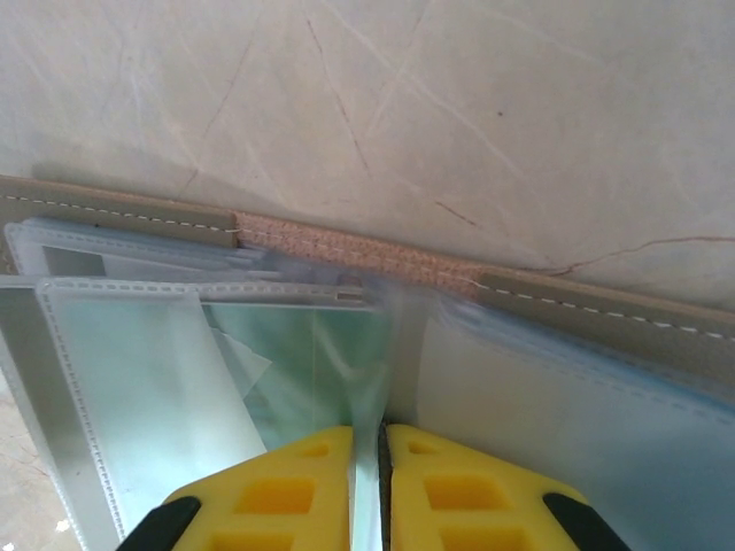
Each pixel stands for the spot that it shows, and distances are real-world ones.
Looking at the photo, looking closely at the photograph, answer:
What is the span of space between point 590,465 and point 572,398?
11mm

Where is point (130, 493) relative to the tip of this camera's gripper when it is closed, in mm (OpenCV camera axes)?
(-51, 11, 2)

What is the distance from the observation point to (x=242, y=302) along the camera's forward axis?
73 mm

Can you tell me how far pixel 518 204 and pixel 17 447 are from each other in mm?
182

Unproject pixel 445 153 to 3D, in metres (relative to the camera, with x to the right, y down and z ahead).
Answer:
(0.012, -0.018, 0.065)

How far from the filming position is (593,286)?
0.219ft

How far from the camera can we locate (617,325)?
6.5 cm

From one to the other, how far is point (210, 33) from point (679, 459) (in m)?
0.09

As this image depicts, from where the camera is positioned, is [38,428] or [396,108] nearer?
[396,108]

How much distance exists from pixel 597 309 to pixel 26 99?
0.352ft

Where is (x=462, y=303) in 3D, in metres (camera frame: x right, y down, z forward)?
(0.016, 0.004, 0.072)

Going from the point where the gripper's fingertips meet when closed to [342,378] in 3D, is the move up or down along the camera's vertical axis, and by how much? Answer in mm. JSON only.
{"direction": "up", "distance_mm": 17}

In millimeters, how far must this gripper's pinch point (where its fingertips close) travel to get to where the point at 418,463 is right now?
24

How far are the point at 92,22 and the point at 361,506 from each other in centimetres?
10.5

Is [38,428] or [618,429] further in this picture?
[38,428]

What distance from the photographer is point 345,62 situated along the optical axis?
6.4cm

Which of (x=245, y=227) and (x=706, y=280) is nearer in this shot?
(x=706, y=280)

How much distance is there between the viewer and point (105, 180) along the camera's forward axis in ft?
0.29

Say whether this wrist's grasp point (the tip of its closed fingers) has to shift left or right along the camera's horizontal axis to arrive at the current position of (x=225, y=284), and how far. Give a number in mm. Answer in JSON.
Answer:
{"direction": "left", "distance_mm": 23}

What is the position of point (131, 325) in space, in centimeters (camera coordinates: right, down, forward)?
(-3.8, 0.8, 7.4)

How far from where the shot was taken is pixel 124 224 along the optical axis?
86 millimetres

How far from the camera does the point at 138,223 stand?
85 millimetres

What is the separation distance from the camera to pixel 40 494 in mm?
168

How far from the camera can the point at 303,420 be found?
3.38 inches

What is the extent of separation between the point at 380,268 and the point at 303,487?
36 mm
